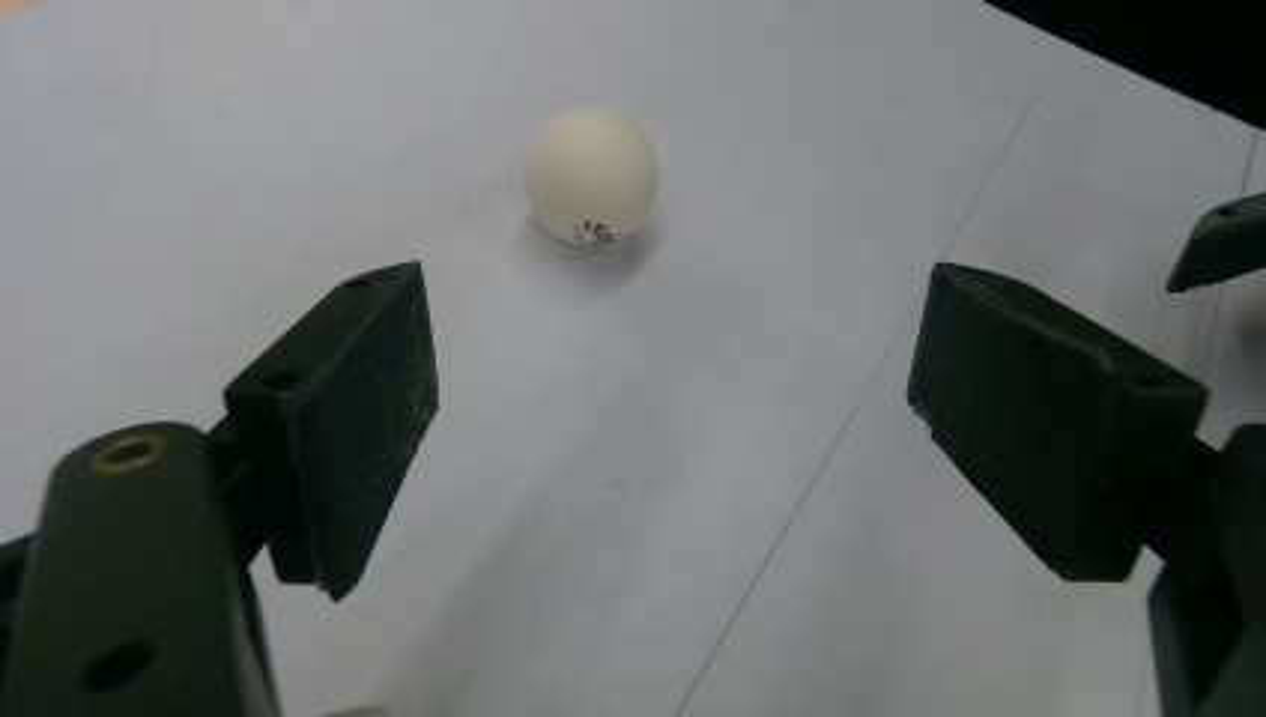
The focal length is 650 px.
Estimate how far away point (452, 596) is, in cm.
14.4
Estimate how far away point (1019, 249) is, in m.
0.24
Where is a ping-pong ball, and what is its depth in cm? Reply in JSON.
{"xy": [592, 171], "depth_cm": 17.4}
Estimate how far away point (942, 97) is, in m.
0.28
